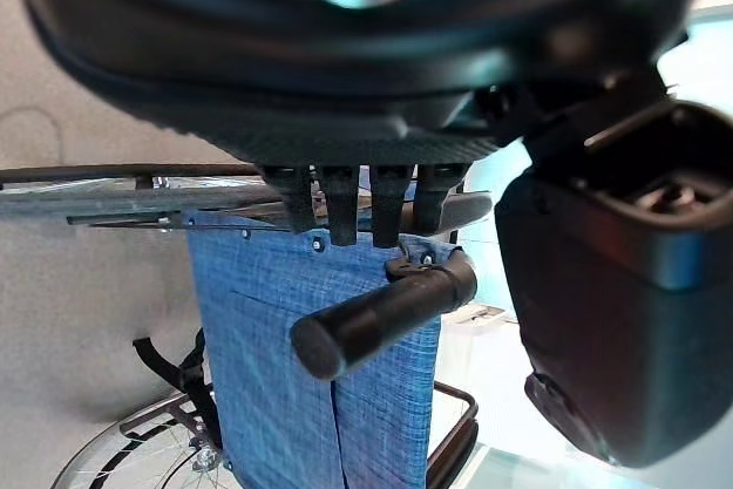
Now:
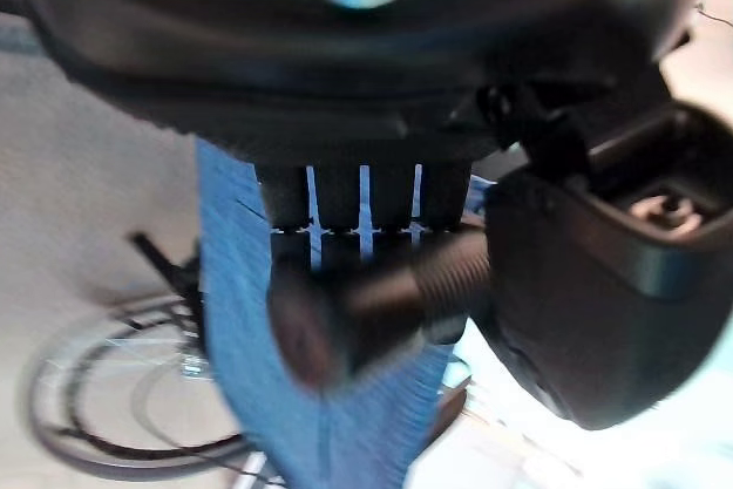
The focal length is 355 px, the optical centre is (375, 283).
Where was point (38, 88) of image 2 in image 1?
[162, 242]
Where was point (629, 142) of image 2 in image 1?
on the gripper
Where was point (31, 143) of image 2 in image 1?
[172, 278]
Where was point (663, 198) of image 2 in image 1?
on the gripper
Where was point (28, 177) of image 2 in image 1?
[178, 300]
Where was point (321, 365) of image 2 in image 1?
moved
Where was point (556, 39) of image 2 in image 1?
on the gripper
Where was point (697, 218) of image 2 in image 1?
on the gripper
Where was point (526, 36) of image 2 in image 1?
on the gripper
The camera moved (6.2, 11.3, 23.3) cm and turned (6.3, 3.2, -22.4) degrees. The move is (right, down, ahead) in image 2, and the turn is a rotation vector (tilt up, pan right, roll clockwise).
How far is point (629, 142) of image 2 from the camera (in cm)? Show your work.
In image 1: it moves with the camera, so can't triangulate
Depth by eye ≈ 5.3 cm
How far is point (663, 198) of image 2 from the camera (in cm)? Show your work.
In image 1: it moves with the camera, so can't triangulate
Depth by eye ≈ 5.4 cm
